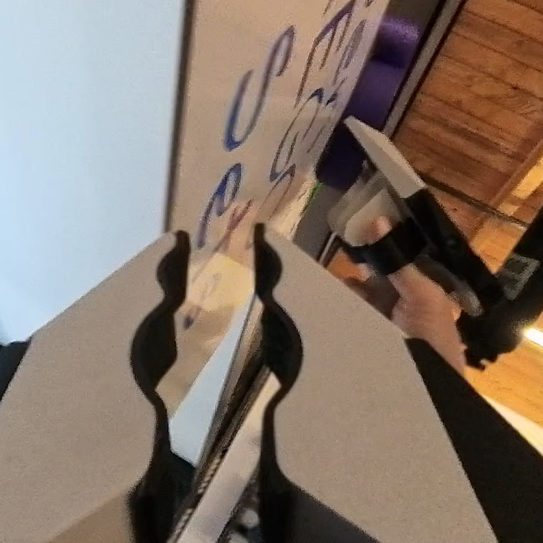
Which is nearer in depth, the surface at (484, 449) or the surface at (281, 293)?
Answer:
the surface at (484, 449)
Depth comparison between the surface at (107, 541) and the surface at (427, 146): which is farther?
Answer:
the surface at (427, 146)
Please report how much more distance separates the camera from the surface at (424, 252) than from the surface at (448, 433).
Answer:
29.1 centimetres
How far back from the lens is the surface at (448, 49)?
Answer:
316.5 centimetres
